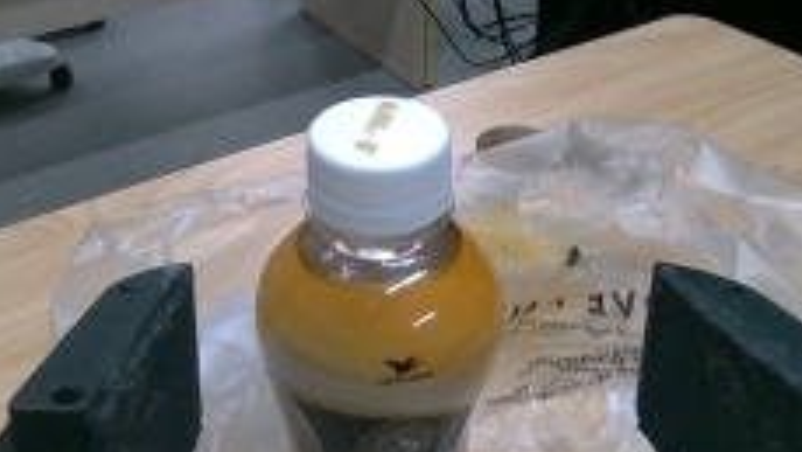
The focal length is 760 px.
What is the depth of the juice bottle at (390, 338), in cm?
17.1
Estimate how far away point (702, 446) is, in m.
0.09
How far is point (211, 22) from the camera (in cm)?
209.7
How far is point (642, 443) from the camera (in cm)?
28.2
